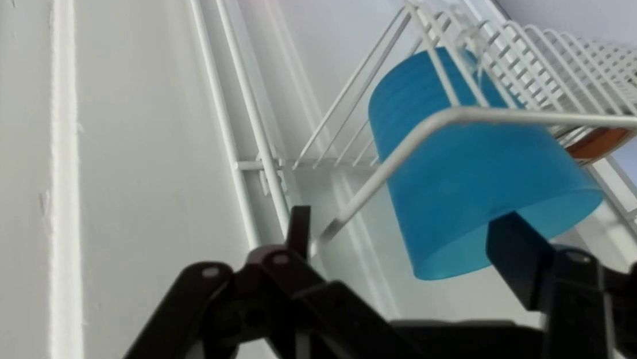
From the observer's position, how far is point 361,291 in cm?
22.6

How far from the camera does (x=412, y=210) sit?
16.2 centimetres

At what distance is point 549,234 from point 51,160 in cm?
23.0

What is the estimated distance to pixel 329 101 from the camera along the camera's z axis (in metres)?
0.30

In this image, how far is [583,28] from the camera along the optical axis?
94.4cm

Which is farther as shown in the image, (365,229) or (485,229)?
(365,229)

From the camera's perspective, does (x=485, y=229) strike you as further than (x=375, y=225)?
No

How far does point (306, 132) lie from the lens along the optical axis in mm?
278

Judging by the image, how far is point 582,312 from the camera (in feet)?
0.29

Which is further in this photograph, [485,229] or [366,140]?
[366,140]

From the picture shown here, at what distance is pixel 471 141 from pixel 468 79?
0.02 meters

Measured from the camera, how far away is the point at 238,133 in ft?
0.81

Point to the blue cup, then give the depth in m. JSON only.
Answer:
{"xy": [471, 163], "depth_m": 0.148}

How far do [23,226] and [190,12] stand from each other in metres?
0.18

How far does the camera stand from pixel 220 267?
11.5cm

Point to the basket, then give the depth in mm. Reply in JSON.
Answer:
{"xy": [528, 117], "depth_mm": 133}

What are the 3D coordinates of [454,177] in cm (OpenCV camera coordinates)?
(4.9, -0.1, 15.0)

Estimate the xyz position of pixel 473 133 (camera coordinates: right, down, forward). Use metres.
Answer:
(0.056, -0.017, 0.152)

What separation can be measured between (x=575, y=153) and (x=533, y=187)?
223mm
